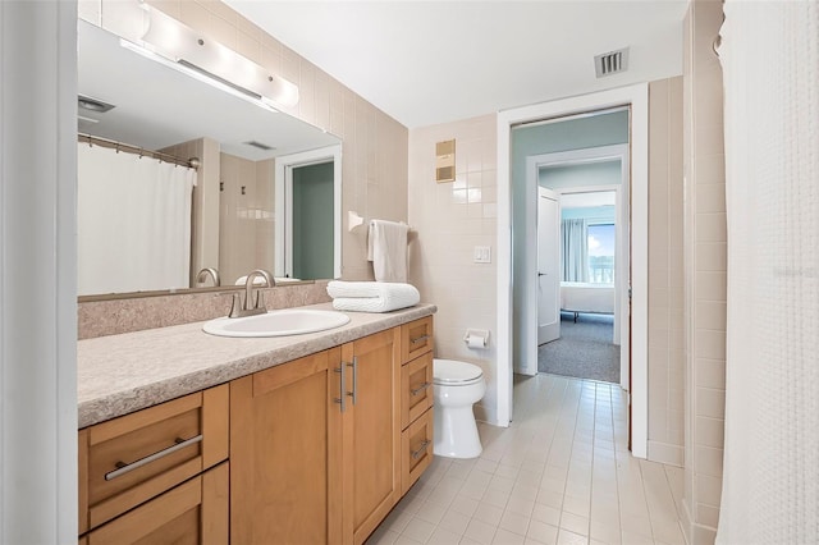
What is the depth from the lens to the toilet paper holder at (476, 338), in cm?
236.7
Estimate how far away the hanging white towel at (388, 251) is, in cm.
222.1
